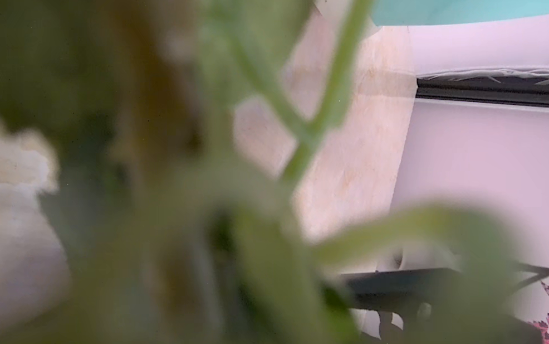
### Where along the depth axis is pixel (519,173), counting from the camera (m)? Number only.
0.777

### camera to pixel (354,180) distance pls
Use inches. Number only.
19.6

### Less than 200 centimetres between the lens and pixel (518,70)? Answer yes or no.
yes

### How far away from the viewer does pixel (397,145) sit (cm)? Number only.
71.4

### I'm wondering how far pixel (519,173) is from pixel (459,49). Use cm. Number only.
23.9

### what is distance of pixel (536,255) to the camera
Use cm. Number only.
73.2

